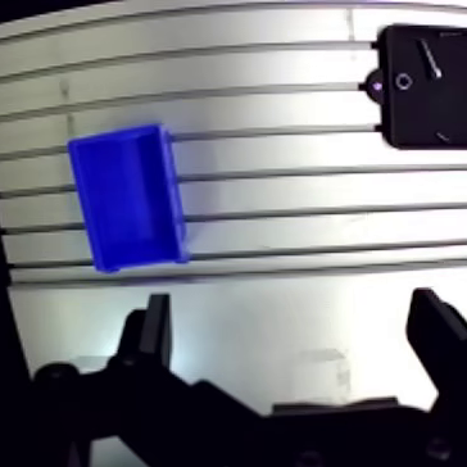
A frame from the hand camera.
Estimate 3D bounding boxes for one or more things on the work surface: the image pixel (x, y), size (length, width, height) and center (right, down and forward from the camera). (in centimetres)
- blue plastic bin: [126, 180], [16.0, 11.0, 7.4], [-11.2, -3.9, 55.3] cm

